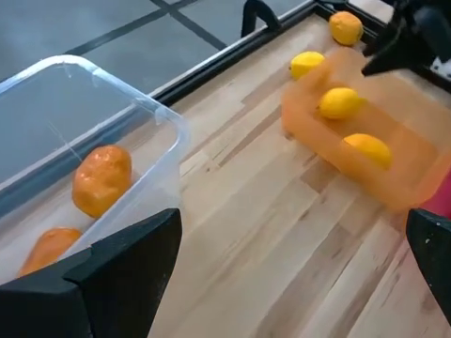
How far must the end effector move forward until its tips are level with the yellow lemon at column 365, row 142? 13.3 inches
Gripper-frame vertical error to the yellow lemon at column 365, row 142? 2.2 inches down
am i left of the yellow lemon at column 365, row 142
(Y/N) Y
